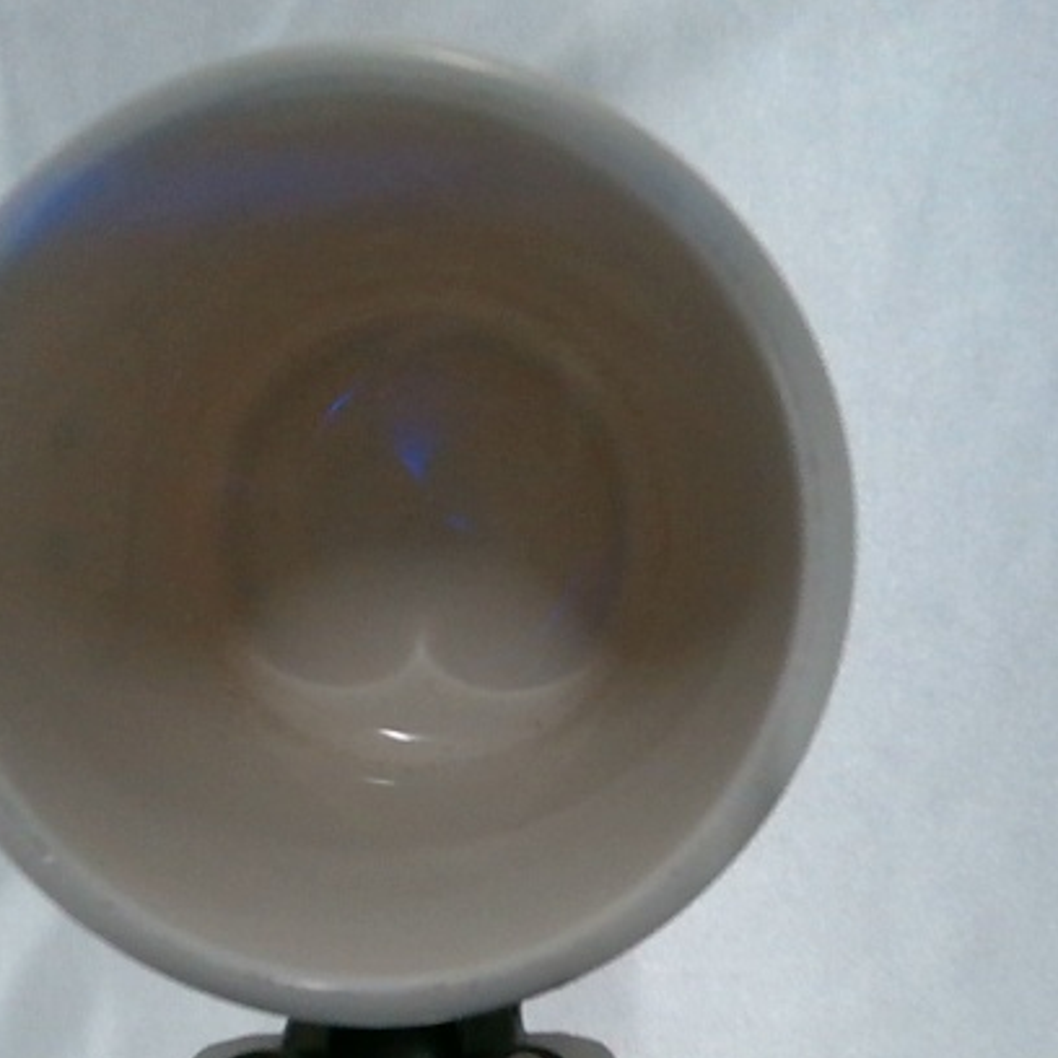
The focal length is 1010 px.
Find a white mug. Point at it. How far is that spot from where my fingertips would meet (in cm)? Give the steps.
Where the fingertips would meet: pixel (417, 986), depth ≈ 16.4 cm
White mug: pixel (369, 486), depth ≈ 17.8 cm
Forward = object depth − fingertip depth = 17.8 − 16.4 = 1.4 cm
Right of the fingertips ≈ -0.9 cm
Down from the fingertips ≈ -8.4 cm
Distance = √(forward² + right² + down²) = √(1.4² + (-0.9)² + (-8.4)²) = 8.6 cm
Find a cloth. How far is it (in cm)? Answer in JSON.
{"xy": [1004, 942], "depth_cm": 23.9}
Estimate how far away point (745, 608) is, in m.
0.15
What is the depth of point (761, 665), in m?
0.15
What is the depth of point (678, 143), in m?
0.23
